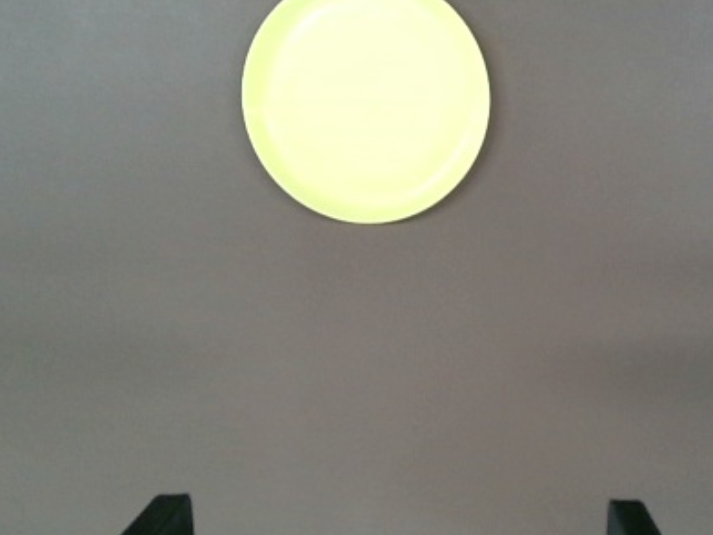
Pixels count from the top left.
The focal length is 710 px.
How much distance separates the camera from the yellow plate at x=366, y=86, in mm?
537 mm
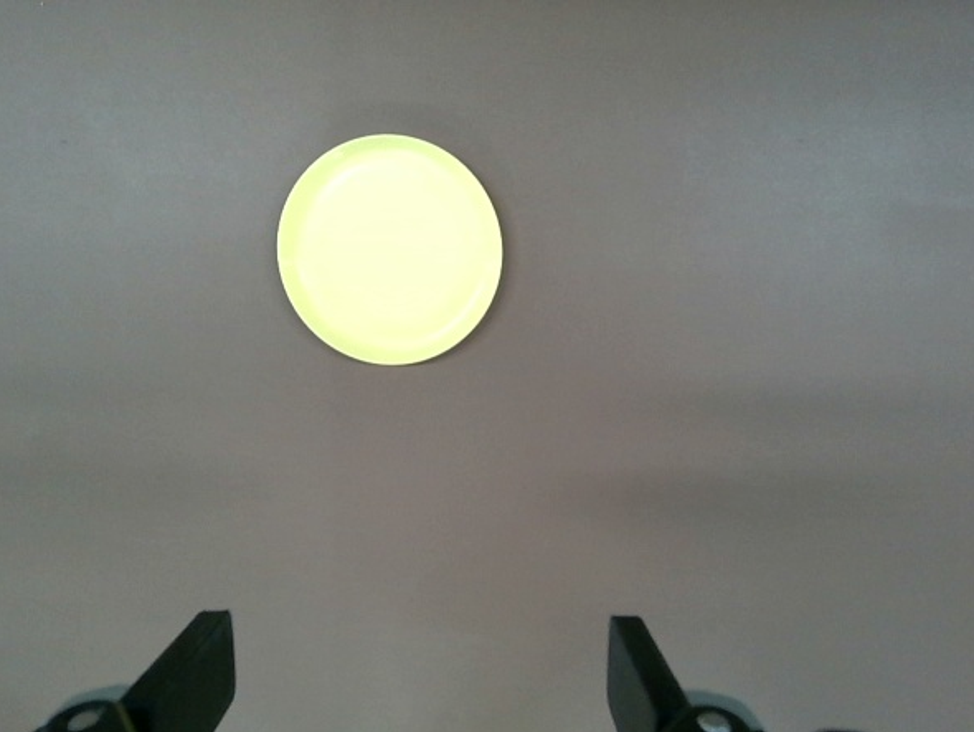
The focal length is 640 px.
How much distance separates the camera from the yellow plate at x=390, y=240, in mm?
537 mm
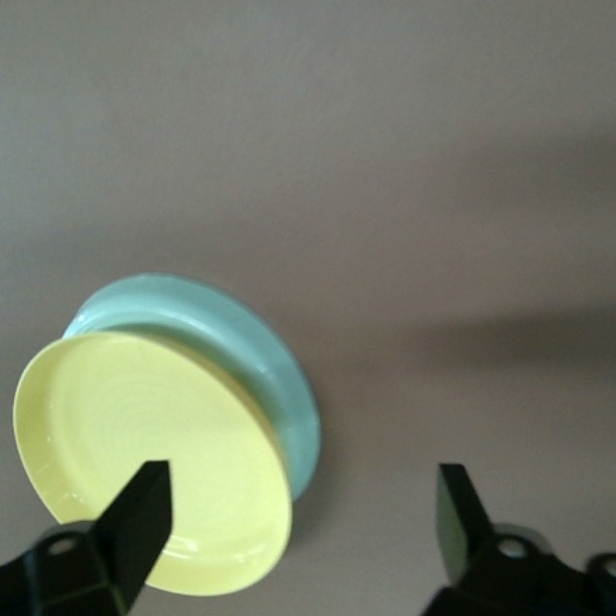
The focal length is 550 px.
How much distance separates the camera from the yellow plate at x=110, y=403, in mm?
320 mm
